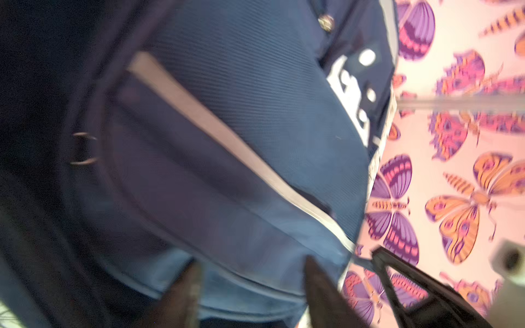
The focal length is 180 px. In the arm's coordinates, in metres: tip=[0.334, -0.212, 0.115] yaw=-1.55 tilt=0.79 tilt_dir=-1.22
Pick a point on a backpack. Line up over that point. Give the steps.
Backpack: at (210, 112)
Spot straight below the gripper: (228, 242)
Offset right in the image ≈ -0.005 m
Offset up in the image ≈ 0.072 m
Image right, in the arm's axes = (cos(yaw), sin(yaw)) = (cos(-1.55), sin(-1.55)) = (0.021, -1.000)
Image up, in the arm's axes = (-sin(yaw), cos(yaw)) = (1.000, 0.021)
Move = offset right × image right + offset up × image up = -0.005 × (0.021, -1.000) + 0.072 × (1.000, 0.021) = (0.072, 0.007) m
Target = tip + move = (0.334, -0.212) + (0.072, 0.007) = (0.406, -0.205) m
Length of the move = √(0.072² + 0.007²) = 0.072 m
Lined up already (within 0.02 m)? 0.072 ≥ 0.02, so no
